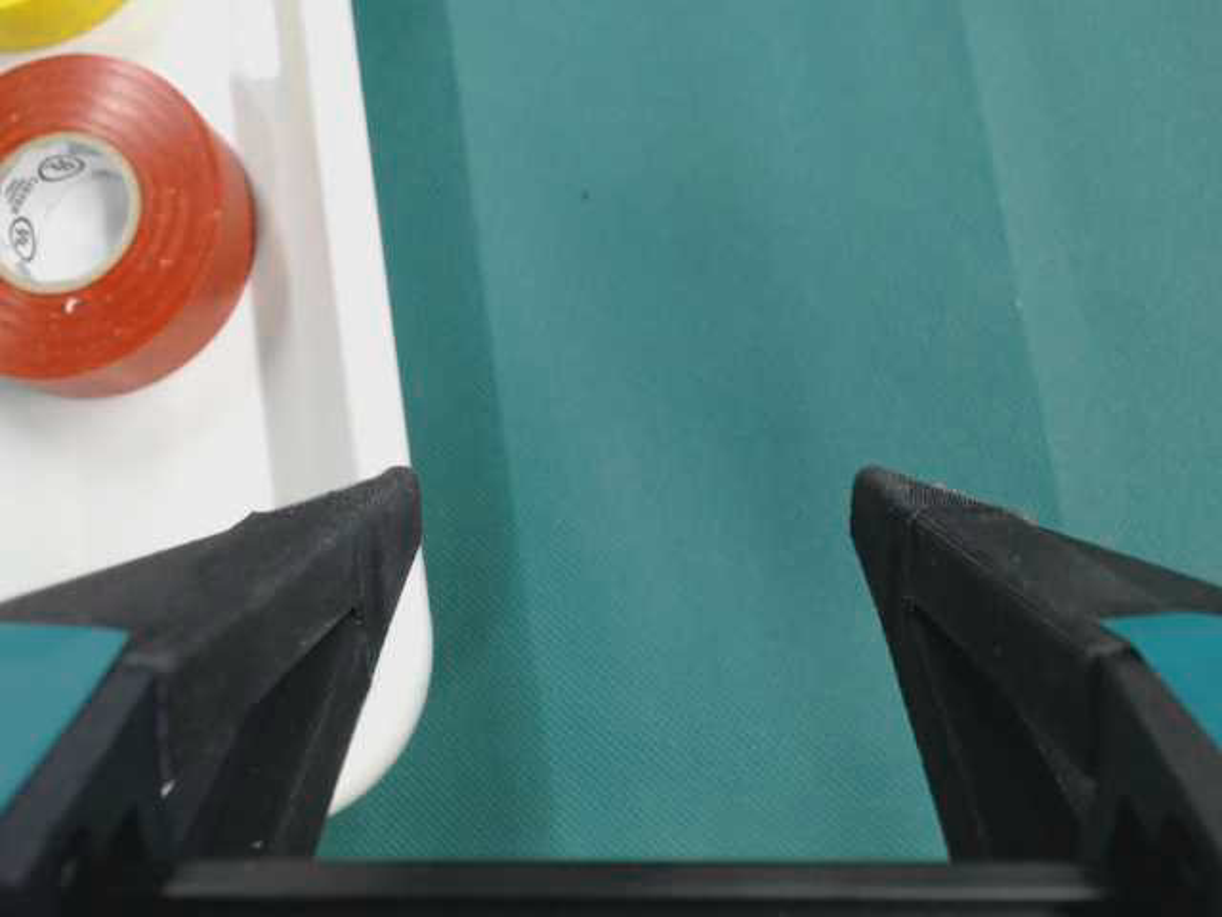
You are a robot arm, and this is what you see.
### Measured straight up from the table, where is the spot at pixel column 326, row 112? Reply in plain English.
It's 42 mm up.

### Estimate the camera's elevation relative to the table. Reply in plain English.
It's 254 mm up.

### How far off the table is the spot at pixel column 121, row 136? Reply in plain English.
Its height is 23 mm.

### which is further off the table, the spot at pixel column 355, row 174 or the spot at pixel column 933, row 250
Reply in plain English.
It's the spot at pixel column 355, row 174.

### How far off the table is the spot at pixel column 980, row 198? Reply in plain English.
Its height is 0 mm.

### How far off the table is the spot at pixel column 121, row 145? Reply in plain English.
It's 23 mm up.

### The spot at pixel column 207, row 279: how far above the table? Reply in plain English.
Its height is 18 mm.

